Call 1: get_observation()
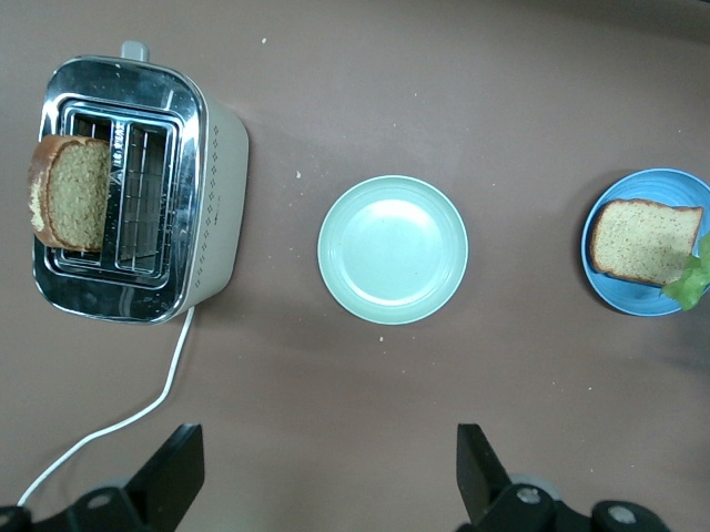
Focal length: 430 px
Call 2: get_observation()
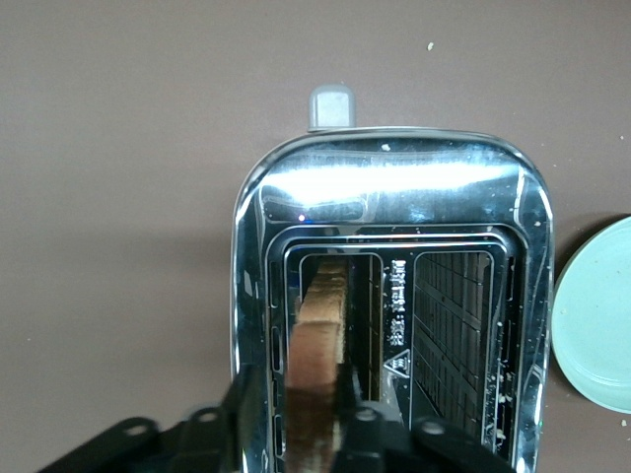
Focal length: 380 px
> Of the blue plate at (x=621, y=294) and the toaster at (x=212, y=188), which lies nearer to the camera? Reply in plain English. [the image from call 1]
Between the blue plate at (x=621, y=294) and the toaster at (x=212, y=188), the lens is nearest to the toaster.
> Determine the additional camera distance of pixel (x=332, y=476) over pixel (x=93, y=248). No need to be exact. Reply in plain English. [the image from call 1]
Pixel (x=332, y=476) is more remote from the camera than pixel (x=93, y=248) by 217 millimeters.
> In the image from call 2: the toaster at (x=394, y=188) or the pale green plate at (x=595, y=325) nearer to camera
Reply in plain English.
Of the toaster at (x=394, y=188) and the pale green plate at (x=595, y=325), the lower depth value goes to the toaster.
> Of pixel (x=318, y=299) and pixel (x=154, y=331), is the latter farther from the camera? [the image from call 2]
yes
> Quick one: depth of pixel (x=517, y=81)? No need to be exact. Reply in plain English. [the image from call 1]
From where the picture was taken, pixel (x=517, y=81) is about 566 millimeters away.
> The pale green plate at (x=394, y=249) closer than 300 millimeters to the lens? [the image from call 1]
no
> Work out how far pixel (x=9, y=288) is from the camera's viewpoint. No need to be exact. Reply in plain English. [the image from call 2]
The distance from the camera to pixel (x=9, y=288) is 344 millimeters.
